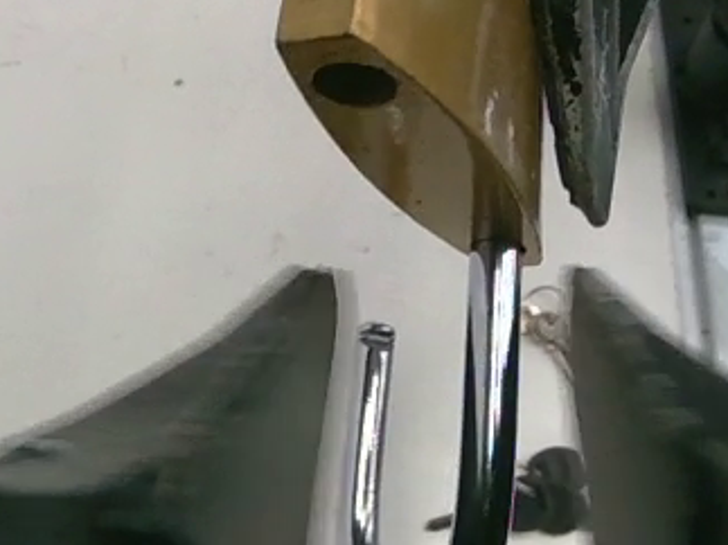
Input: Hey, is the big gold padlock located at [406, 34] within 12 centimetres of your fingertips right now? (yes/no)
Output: Yes
